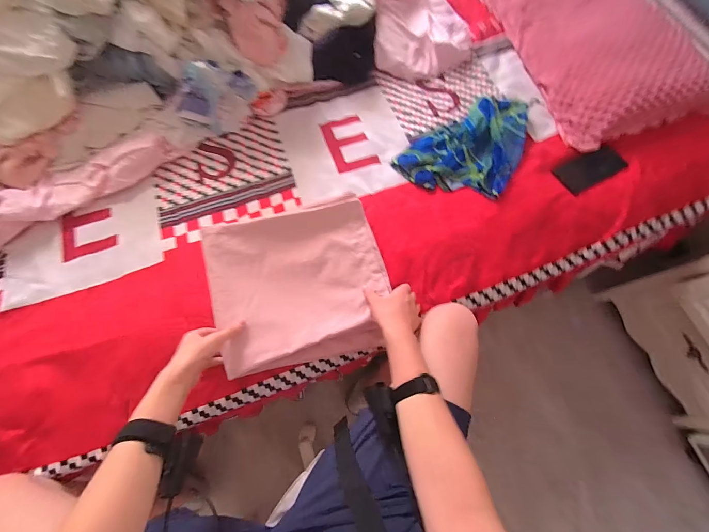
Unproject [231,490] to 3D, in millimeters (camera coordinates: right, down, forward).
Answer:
(-351, 641, 879)

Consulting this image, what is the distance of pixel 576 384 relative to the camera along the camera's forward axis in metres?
1.001

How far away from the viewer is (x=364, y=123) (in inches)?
30.38

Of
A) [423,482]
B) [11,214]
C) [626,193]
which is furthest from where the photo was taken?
[626,193]

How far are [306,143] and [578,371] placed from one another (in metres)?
1.098

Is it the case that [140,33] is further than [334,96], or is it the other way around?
[334,96]

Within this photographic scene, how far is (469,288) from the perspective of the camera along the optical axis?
25.83 inches

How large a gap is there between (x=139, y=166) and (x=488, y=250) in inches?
30.64

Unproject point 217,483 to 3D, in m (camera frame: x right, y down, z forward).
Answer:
(-0.395, 0.628, 0.887)

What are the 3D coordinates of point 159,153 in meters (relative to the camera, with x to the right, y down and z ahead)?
(-0.436, -0.251, 0.687)

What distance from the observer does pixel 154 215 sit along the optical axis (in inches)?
25.73

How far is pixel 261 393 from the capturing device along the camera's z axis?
59.0 cm

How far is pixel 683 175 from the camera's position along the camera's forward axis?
2.351 feet

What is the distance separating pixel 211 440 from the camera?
0.930m

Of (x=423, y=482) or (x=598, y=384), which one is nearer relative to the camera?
(x=423, y=482)

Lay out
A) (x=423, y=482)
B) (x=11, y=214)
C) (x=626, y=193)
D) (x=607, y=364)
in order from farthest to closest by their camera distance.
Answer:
(x=607, y=364) > (x=626, y=193) > (x=11, y=214) > (x=423, y=482)

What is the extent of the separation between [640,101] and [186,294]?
1.084 metres

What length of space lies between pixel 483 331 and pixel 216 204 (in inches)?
37.21

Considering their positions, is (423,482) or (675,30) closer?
(423,482)

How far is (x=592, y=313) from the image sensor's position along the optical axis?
3.284 ft

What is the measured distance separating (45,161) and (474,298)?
0.969 meters

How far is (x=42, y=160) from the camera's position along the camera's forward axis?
0.657 meters

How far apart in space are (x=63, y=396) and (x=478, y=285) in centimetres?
81.6
